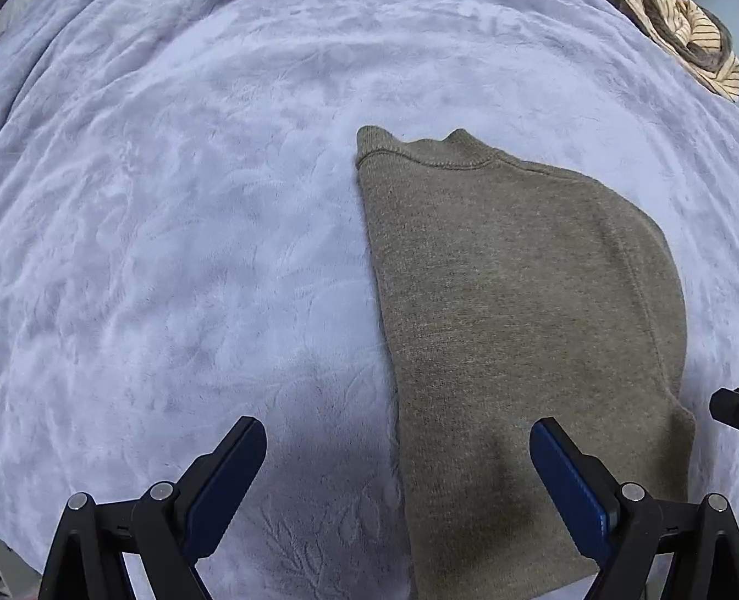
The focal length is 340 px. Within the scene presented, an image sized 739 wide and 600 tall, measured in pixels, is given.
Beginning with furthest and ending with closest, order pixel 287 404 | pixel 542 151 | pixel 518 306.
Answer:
pixel 542 151
pixel 287 404
pixel 518 306

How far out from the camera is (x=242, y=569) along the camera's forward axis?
0.15m

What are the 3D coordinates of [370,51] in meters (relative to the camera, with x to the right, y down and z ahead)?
(-0.004, -0.218, 0.239)

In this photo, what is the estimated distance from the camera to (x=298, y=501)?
0.16 m

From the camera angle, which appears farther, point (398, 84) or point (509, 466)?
point (398, 84)

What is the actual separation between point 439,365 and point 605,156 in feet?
0.82

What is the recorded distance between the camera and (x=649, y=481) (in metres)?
0.14

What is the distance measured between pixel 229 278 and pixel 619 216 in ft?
0.85

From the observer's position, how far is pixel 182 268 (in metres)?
0.20

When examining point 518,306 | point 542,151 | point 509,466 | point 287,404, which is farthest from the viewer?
point 542,151

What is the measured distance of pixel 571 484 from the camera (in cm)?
7.2

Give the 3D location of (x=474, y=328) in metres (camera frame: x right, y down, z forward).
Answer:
(0.048, 0.013, 0.151)

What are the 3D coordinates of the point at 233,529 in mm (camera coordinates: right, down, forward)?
(-84, 133, 156)

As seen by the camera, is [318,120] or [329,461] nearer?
[329,461]

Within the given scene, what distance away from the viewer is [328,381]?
184 millimetres

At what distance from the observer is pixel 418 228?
6.63 inches

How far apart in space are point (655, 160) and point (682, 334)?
0.20m

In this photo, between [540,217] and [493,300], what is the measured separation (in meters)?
0.07

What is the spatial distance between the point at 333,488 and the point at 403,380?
0.08m

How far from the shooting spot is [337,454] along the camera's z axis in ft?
0.56

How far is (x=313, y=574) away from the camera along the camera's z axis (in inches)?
5.89

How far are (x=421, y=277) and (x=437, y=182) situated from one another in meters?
0.06
